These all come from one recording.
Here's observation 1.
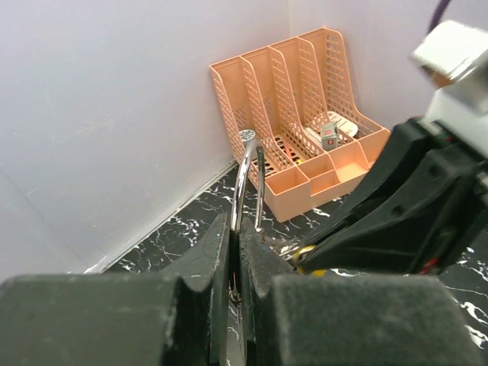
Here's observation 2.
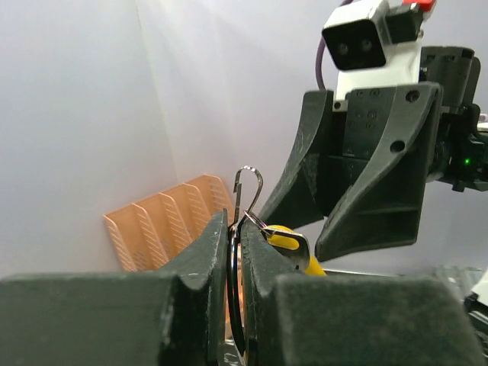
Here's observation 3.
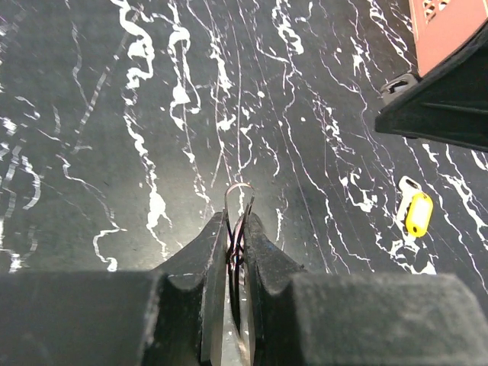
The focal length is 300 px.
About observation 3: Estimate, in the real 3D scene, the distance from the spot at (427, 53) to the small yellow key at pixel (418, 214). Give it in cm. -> It's about 22.6 centimetres.
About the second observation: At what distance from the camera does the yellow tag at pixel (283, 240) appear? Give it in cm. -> It's 13.8 centimetres away.
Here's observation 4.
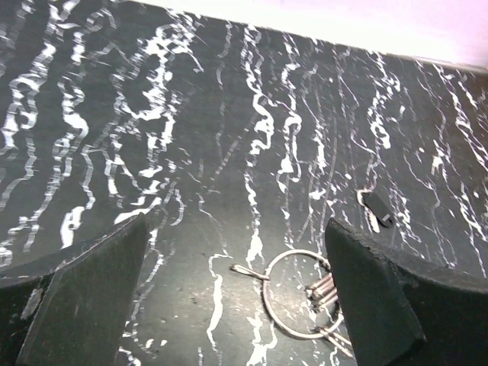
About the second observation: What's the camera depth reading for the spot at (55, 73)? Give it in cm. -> Around 65.7 centimetres.
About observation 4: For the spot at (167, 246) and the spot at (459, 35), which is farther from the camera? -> The spot at (459, 35) is more distant.
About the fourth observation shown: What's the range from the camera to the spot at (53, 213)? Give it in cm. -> 28.0 centimetres.
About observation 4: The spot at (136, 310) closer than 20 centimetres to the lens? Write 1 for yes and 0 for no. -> 0
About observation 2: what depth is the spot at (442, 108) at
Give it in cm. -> Looks like 24.6 centimetres.
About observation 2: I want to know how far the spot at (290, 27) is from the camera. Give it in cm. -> I'd estimate 66.4 centimetres.
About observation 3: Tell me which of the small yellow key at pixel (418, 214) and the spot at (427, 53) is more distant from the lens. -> That's the spot at (427, 53).
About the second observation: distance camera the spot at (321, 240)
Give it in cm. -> The spot at (321, 240) sits about 15.5 centimetres away.
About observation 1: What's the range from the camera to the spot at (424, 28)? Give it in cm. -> Looks like 61.9 centimetres.
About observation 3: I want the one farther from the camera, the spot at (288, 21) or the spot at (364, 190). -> The spot at (288, 21) is the more distant one.
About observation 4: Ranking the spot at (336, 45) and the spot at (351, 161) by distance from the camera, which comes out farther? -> The farther one is the spot at (336, 45).
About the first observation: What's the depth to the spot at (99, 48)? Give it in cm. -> Maybe 55.8 centimetres.
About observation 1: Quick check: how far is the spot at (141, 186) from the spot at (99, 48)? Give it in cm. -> Roughly 30.5 centimetres.
